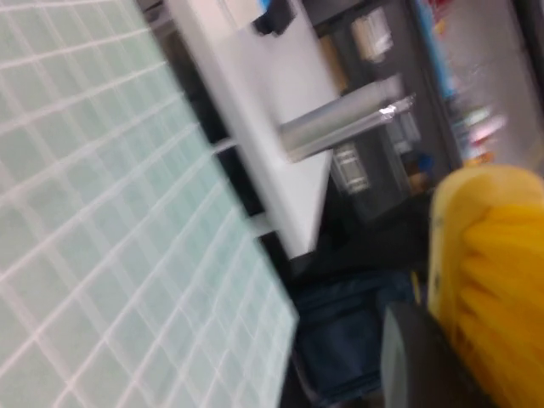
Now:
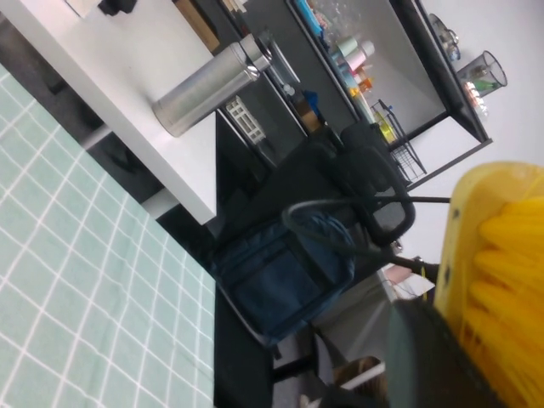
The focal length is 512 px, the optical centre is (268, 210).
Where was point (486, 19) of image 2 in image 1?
out of view
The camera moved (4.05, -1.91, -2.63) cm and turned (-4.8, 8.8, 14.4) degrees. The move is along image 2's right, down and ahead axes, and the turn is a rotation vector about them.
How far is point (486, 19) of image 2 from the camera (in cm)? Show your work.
Same point in image 1: out of view, so can't triangulate
Depth by eye ≈ 230.1 cm
